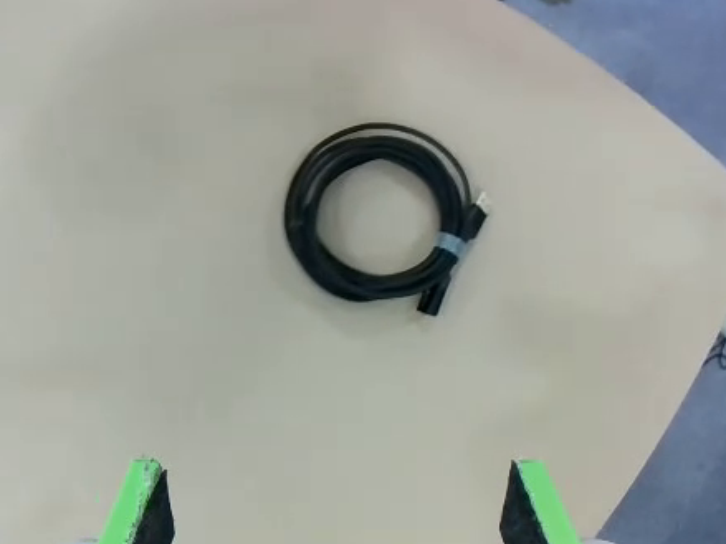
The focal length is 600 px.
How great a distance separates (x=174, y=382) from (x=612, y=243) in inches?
13.25

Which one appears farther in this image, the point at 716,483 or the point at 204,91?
the point at 716,483

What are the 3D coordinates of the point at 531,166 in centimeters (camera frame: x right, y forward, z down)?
(12.5, 42.8, -7.9)

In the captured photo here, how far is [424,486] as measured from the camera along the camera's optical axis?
399mm

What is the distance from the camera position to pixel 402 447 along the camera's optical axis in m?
0.403

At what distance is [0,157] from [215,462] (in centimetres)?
31.1

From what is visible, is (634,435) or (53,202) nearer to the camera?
(634,435)

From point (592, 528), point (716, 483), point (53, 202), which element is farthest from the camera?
point (716, 483)

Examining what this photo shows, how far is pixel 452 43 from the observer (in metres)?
0.442

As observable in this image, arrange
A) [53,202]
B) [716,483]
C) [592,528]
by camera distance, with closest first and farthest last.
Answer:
[592,528] < [53,202] < [716,483]

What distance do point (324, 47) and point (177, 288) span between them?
21.5 centimetres

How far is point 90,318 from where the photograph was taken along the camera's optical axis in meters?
0.417

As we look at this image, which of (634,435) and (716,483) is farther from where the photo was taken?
(716,483)

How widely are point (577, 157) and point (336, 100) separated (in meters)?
0.185

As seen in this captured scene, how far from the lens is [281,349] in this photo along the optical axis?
1.353 ft

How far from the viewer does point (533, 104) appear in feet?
1.427

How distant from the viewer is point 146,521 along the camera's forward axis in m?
0.109

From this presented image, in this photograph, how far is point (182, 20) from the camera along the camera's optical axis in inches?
17.64

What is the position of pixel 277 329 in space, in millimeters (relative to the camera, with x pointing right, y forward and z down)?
(-60, 414, 40)

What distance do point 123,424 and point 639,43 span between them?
1517 mm

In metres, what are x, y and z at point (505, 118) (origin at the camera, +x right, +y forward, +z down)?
(0.107, 0.433, -0.116)

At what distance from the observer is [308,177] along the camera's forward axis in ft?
1.350

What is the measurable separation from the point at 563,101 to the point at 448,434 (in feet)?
0.866
